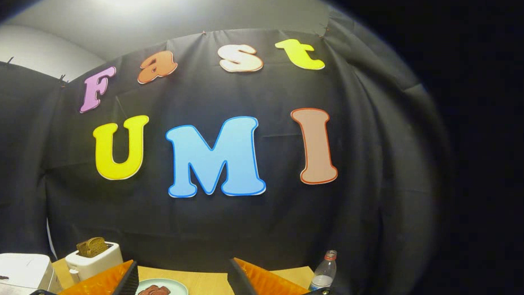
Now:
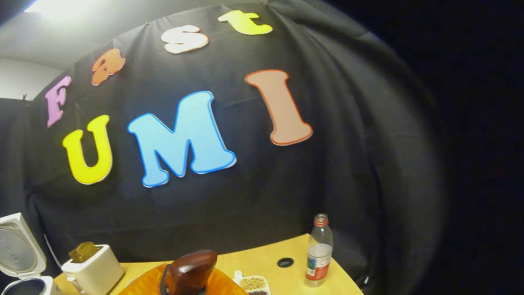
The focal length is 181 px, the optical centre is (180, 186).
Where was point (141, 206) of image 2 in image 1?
[160, 213]
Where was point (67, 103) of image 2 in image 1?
[107, 94]
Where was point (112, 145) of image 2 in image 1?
[145, 147]
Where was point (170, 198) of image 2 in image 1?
[192, 212]
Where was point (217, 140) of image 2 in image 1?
[252, 167]
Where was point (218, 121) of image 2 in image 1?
[257, 149]
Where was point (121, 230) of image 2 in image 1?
[132, 232]
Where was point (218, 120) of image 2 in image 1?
[258, 148]
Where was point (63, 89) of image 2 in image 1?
[106, 79]
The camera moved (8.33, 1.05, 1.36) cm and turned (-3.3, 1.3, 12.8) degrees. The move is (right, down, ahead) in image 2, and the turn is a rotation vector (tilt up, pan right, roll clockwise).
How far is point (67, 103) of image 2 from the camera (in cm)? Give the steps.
Same point in image 1: (107, 94)
Lens distortion: too large to triangulate
Depth by eye ≈ 73.4 cm
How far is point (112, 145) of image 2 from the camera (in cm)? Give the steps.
Same point in image 1: (145, 147)
Lens distortion: too large to triangulate
Depth by eye ≈ 69.8 cm
